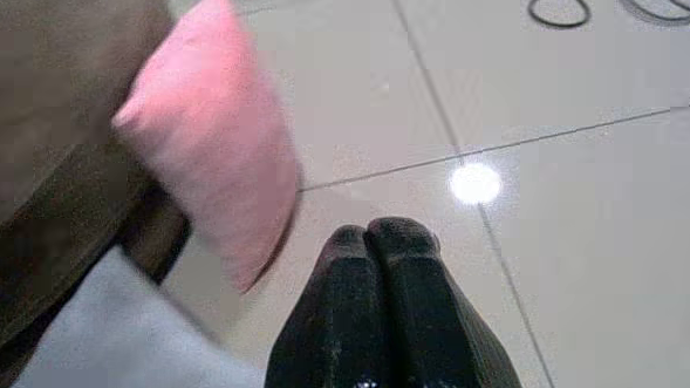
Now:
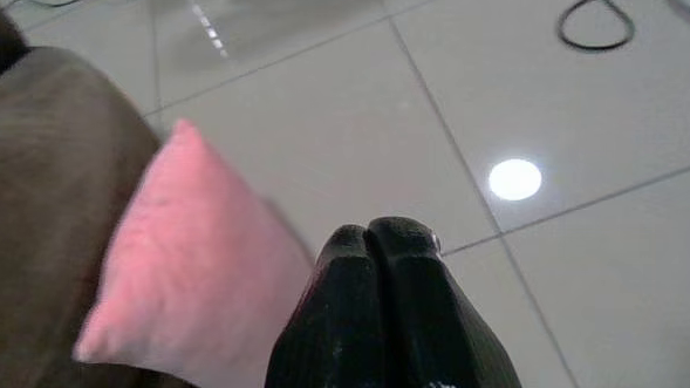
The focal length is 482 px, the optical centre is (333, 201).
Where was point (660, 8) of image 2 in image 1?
[613, 2]
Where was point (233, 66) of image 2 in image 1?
[243, 2]
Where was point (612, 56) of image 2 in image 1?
[570, 33]
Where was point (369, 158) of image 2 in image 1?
[354, 87]
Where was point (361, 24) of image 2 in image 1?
out of view
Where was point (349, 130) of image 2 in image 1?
[340, 64]
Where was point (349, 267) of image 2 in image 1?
on the gripper
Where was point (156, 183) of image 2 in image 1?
[186, 29]
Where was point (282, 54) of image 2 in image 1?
out of view
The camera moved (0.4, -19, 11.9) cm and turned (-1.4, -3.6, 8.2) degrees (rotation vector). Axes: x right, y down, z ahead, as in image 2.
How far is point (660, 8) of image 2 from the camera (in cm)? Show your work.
Match in image 1: (613, 2)
Lens distortion: small
Without the rotation = (613, 2) rotated by (1.4, 3.6, -8.2) degrees = (624, -62)
Disparity in y = -62 - 8 = -70 px
Pixels from centre = -62 - 201 = -263 px
Depth = (focal length * move down - pixels from centre * move ahead) / disparity = (482 * (-19) - (-263) * 11.9) / (-70) = (-9158 - (-3129.7)) / (-70) = -6028.3 / (-70) = 86.1 cm
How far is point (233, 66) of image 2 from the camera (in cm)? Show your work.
Match in image 1: (243, 2)
Lens distortion: small
Without the rotation = (243, 2) rotated by (1.4, 3.6, -8.2) degrees = (245, 3)
Disparity in y = 3 - 66 = -63 px
Pixels from centre = 3 - 201 = -198 px
Depth = (focal length * move down - pixels from centre * move ahead) / disparity = (482 * (-19) - (-198) * 11.9) / (-63) = (-9158 - (-2356.2)) / (-63) = -6801.8 / (-63) = 108.0 cm
